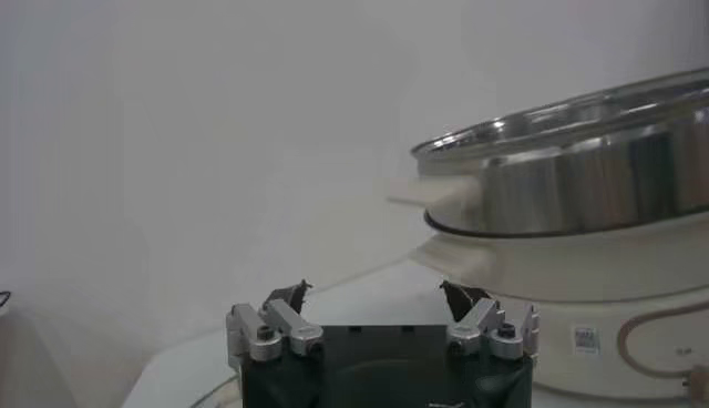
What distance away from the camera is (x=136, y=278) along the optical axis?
56.5 centimetres

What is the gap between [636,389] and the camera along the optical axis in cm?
26.1

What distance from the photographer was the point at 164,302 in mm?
581

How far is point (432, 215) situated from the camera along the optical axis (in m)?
0.310

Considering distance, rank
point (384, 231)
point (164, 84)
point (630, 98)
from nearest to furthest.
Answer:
point (630, 98) < point (164, 84) < point (384, 231)

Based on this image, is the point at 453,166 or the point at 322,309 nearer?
the point at 453,166

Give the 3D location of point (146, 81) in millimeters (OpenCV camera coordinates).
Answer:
(-307, -181, 529)

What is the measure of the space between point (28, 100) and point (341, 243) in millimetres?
497

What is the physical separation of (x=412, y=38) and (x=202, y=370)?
2.046 ft

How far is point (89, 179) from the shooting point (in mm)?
527

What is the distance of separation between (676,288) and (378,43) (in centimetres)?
53.4

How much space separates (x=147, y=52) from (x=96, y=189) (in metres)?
0.213

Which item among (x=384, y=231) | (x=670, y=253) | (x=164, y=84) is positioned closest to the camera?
(x=670, y=253)

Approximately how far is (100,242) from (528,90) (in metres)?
0.803

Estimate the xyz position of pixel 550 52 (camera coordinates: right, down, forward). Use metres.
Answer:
(0.391, -0.308, 0.728)

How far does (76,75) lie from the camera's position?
503 millimetres

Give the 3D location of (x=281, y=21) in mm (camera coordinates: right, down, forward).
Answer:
(-117, -289, 570)

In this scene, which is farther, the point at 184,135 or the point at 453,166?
the point at 184,135

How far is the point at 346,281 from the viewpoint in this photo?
670mm

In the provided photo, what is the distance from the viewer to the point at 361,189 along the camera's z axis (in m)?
0.649

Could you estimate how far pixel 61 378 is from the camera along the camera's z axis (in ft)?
1.817

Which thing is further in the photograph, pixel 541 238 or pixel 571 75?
pixel 571 75

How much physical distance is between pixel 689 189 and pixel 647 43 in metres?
0.831
